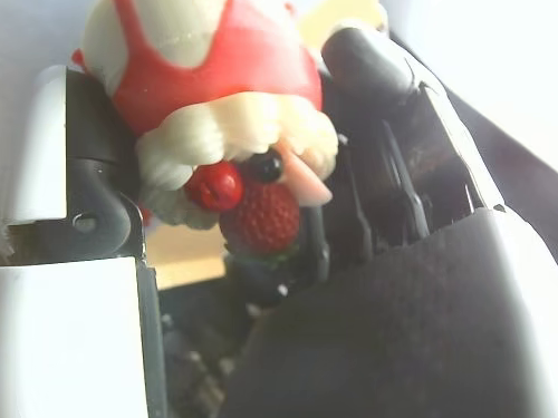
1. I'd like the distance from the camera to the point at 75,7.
around 11.1 in
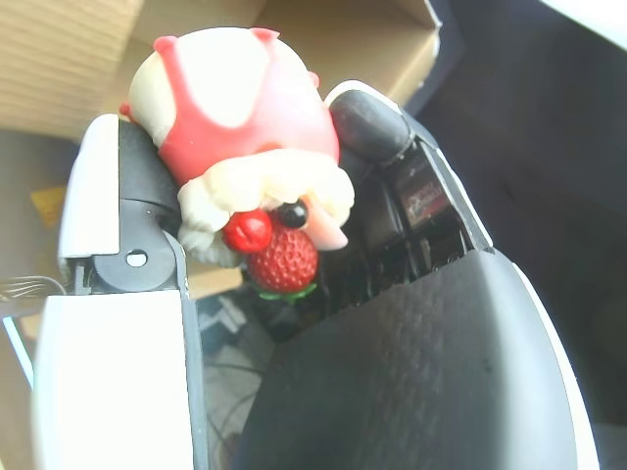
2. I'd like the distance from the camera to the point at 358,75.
around 9.8 in
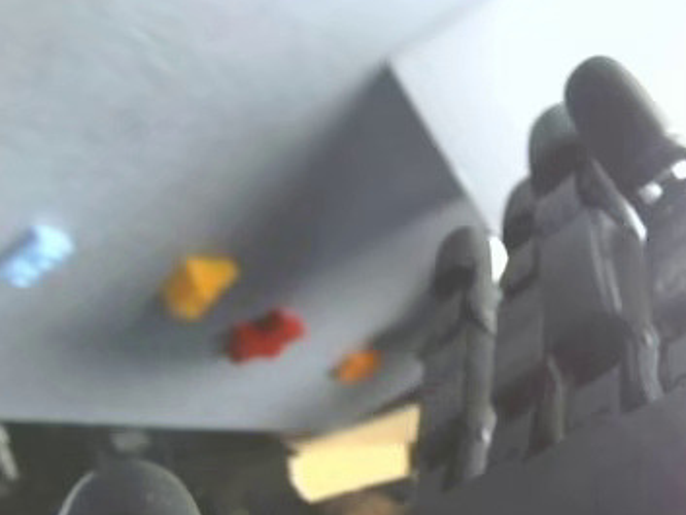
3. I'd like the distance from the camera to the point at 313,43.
around 11.9 in
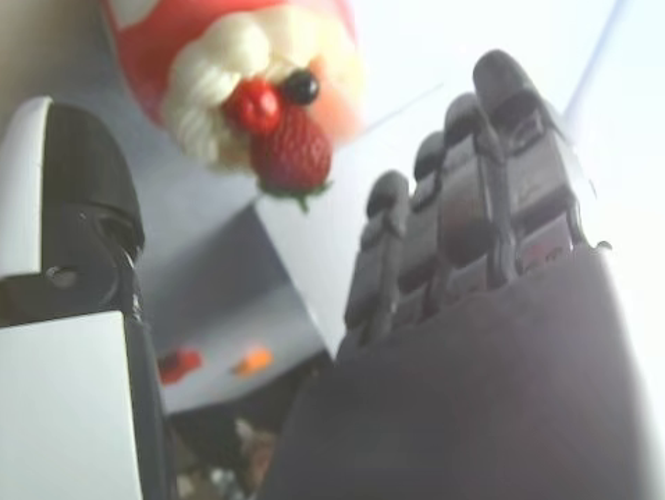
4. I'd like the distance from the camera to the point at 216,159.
around 5.1 in
